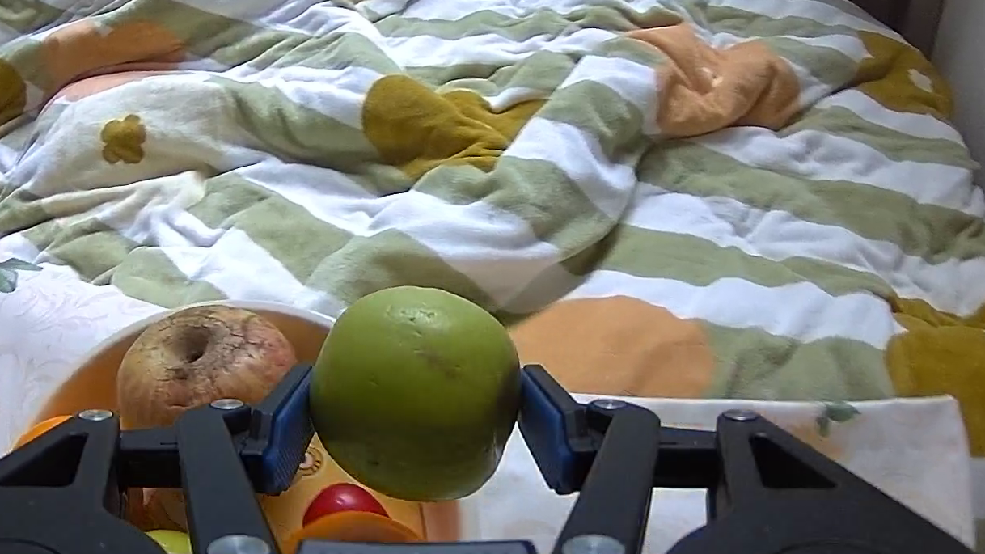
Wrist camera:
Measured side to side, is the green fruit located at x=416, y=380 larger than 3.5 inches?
no
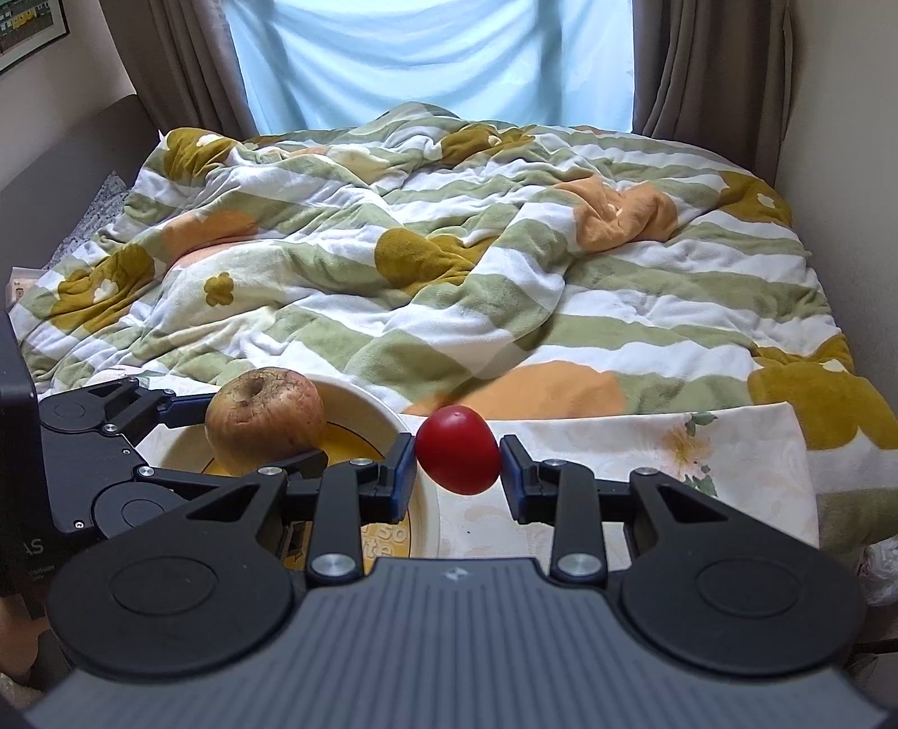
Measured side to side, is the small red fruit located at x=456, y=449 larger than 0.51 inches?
yes
